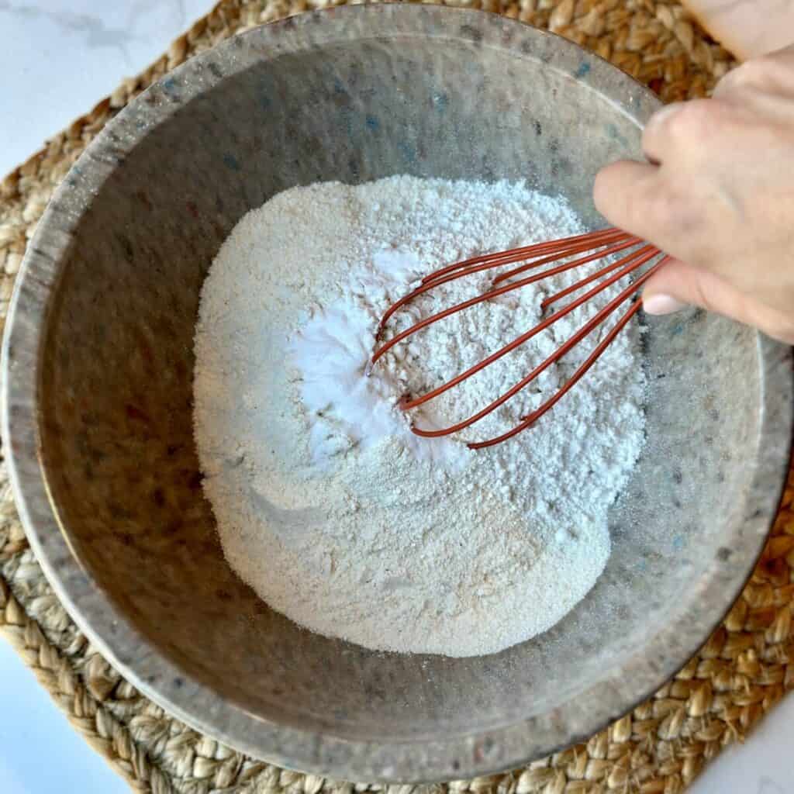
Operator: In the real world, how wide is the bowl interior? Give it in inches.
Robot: Around 11.3 inches.
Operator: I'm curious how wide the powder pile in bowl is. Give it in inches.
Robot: Around 7.6 inches.
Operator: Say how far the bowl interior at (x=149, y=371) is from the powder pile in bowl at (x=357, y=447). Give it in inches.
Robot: Around 3.5 inches.
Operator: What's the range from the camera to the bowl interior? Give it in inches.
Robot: Around 21.2 inches.
